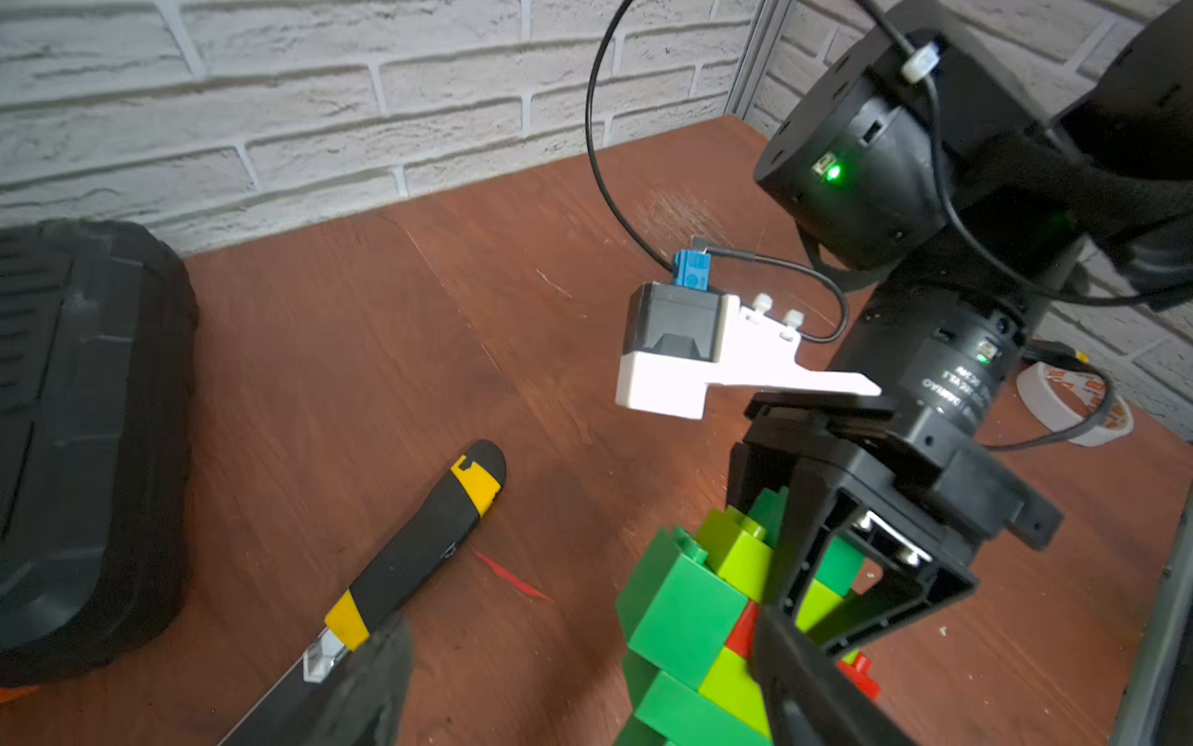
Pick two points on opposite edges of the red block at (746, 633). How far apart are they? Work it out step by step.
True size ≈ 1.8 cm
Opposite edges: (736, 653), (759, 610)
Size in the image = √((759 - 736)² + (653 - 610)²) = 49 px
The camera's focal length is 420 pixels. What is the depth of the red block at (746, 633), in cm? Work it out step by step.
Depth = focal length · true size / size in the image = 420 · 1.8 / 49 = 15.4 cm
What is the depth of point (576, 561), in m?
0.293
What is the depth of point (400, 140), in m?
0.461
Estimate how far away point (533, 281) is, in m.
0.431
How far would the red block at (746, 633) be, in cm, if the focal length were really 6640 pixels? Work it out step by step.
Depth = focal length · true size / size in the image = 6640 · 1.8 / 49 = 243.9 cm
